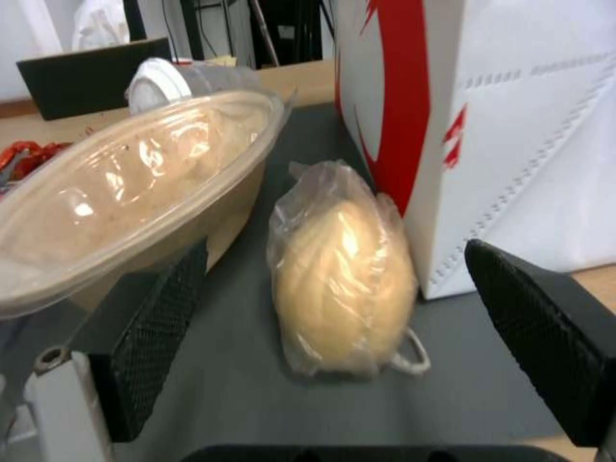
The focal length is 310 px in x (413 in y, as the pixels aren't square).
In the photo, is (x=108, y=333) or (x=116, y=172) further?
(x=116, y=172)

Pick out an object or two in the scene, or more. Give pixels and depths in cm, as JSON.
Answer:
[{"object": "ball", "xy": [344, 280], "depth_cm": 14.5}]

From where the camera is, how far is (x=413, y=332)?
6.68 inches

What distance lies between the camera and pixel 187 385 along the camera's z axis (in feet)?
0.54

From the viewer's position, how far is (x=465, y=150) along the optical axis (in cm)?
13.9

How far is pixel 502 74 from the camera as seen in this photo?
4.97 inches

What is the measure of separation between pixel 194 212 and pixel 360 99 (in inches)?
6.63

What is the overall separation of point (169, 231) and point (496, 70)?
157 millimetres

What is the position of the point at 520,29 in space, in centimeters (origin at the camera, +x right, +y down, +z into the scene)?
(8.2, -5.9, 12.0)

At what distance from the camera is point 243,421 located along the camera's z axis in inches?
5.77

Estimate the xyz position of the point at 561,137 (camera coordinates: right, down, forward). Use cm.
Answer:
(11.6, -3.2, 14.1)

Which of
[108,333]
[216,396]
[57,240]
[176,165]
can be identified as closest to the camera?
[108,333]

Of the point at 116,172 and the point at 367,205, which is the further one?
the point at 116,172

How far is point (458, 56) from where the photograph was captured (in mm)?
123

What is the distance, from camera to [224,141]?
266 mm

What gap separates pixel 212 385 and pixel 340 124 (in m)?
0.30

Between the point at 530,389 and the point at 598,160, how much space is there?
0.09m

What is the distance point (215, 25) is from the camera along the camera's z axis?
161.5cm
